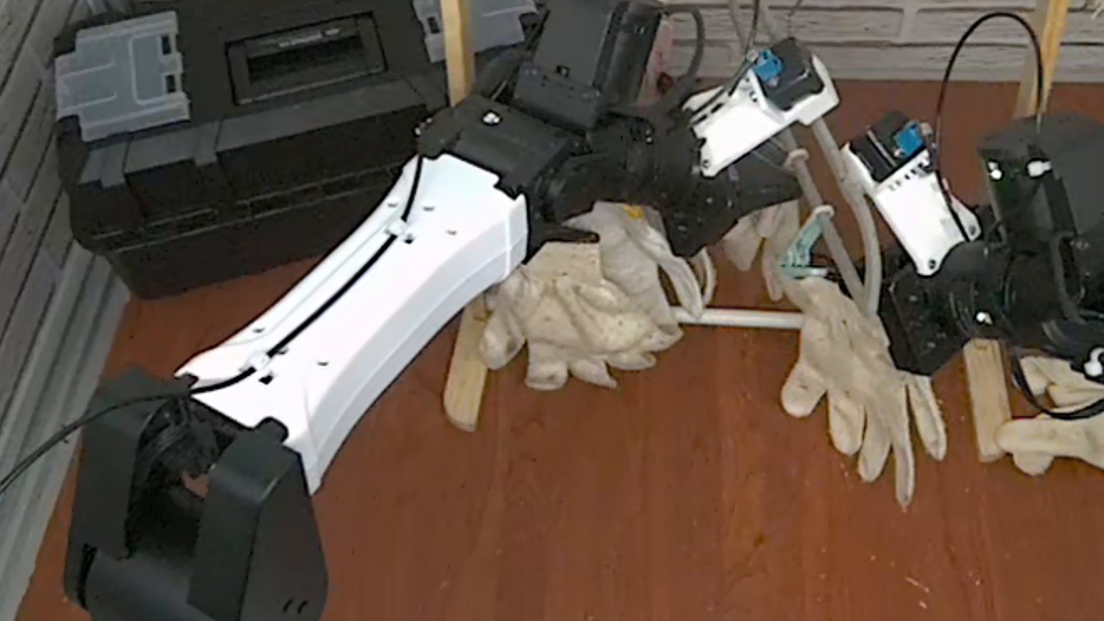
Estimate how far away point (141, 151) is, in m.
0.935
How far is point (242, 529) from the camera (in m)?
0.463
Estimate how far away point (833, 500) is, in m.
0.946
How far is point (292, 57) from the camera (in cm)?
100.6
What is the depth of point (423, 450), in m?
0.973
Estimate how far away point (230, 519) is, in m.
0.465
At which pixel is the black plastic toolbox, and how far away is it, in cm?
(234, 143), 95.0 cm
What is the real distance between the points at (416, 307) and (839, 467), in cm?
50.1
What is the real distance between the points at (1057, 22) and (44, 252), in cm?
87.3
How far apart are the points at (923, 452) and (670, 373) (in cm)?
24.1
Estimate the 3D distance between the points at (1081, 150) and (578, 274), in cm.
37.9
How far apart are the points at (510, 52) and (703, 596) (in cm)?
45.3
